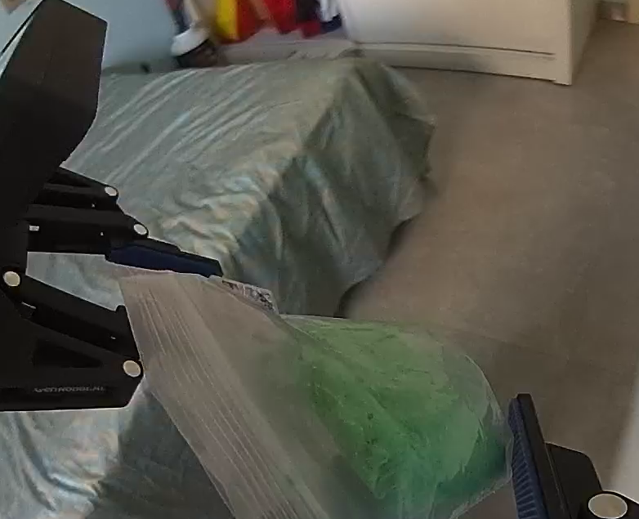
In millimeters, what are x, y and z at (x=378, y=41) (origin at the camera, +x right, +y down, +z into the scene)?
(184, -822, 1766)

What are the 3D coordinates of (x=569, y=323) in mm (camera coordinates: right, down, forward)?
(531, 135, 971)

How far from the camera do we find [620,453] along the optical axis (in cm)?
18.7

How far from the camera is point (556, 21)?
1303 millimetres

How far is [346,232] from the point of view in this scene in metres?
1.08

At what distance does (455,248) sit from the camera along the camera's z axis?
119.7cm

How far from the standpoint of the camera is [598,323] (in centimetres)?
94.2

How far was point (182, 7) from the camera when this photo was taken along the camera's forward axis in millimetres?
2056

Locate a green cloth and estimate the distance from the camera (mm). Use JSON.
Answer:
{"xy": [256, 151], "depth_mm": 938}

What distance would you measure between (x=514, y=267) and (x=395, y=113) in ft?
1.55

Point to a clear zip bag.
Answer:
(370, 413)

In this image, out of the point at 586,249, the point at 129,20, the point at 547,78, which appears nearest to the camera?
the point at 586,249

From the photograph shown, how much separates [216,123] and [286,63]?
0.22 m

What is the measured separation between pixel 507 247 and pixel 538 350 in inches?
11.23

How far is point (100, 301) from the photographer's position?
2.830ft

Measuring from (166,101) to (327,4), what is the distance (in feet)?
2.93

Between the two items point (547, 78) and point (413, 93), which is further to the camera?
point (547, 78)

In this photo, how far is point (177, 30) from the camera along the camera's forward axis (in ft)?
6.93

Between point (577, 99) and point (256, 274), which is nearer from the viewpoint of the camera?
point (256, 274)
